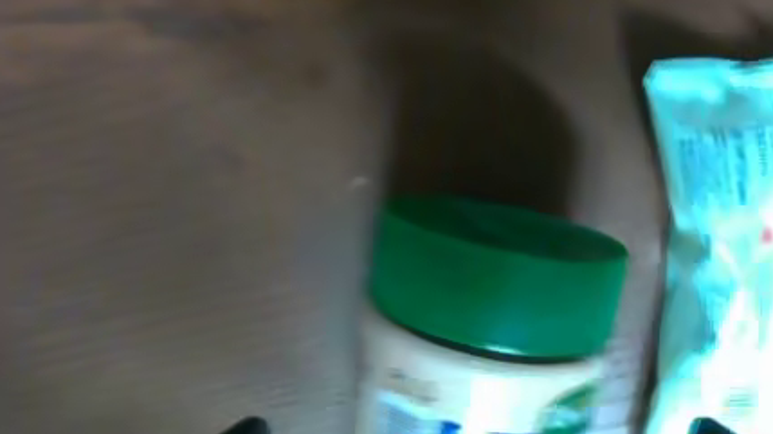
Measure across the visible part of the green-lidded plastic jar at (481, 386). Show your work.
Actual size ≈ 5.5 cm
Endpoints: (364, 367), (592, 405)
Apparent size = √((592 - 364)² + (405 - 367)²) = 231 px
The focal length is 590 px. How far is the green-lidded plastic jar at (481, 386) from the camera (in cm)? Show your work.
Distance = focal length · actual size / apparent size = 590 · 5.5 / 231 = 14.0 cm
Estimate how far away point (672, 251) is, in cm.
18.1
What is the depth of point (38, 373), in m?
0.20
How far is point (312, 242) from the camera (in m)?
0.19
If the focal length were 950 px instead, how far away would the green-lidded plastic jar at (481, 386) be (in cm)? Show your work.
Distance = focal length · actual size / apparent size = 950 · 5.5 / 231 = 22.6 cm
